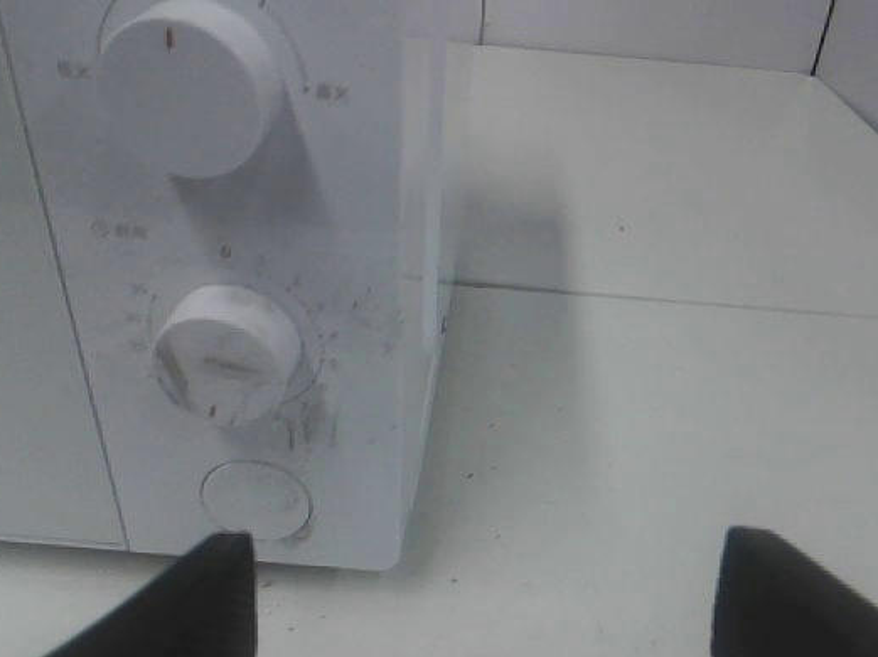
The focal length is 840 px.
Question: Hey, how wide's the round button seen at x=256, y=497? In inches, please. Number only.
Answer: 1.4

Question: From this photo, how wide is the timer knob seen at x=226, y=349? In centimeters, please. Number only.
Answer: 3.5

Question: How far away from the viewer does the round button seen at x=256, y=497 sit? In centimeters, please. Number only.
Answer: 27.5

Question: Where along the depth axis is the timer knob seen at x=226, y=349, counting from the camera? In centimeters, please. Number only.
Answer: 22.5

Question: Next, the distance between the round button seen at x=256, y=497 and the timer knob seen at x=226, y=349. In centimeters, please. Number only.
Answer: 6.8

